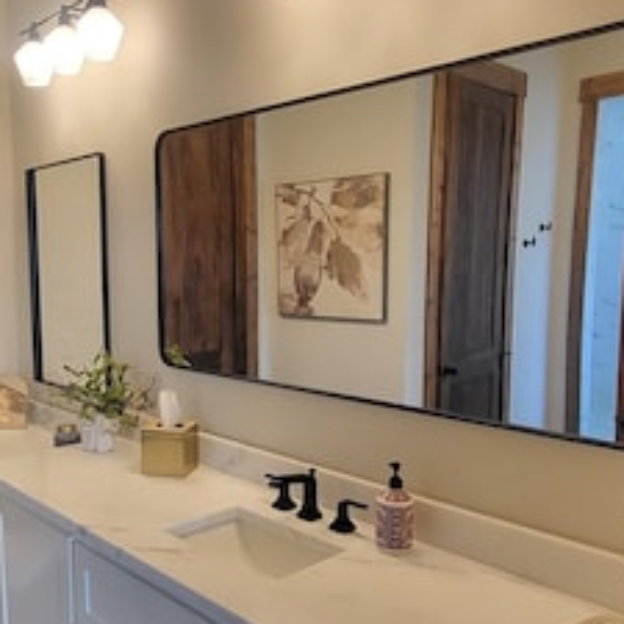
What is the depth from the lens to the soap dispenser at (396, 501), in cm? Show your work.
Opposite edges: (394, 461), (393, 551)
Real size parallel to the image plane ≈ 18.9 cm
Size in the image = √((394 - 393)² + (551 - 461)²) = 90 px
Focal length ≈ 730 px
Depth = focal length · real size / size in the image = 730 · 18.9 / 90 = 153.3 cm
